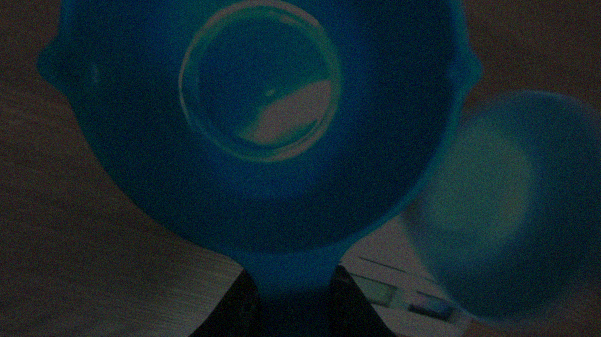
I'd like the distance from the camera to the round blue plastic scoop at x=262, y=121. 4.4 in
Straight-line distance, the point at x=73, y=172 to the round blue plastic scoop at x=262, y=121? 8.7 in
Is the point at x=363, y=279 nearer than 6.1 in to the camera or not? nope
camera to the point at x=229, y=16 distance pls 4.0 in
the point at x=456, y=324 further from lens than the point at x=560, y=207 yep
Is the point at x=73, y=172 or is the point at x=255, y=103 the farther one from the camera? the point at x=73, y=172
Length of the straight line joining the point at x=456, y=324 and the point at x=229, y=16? 14.5 in
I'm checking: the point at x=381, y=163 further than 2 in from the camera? yep
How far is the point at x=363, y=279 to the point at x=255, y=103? 9.5 in
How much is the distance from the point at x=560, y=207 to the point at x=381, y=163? 10.3 in
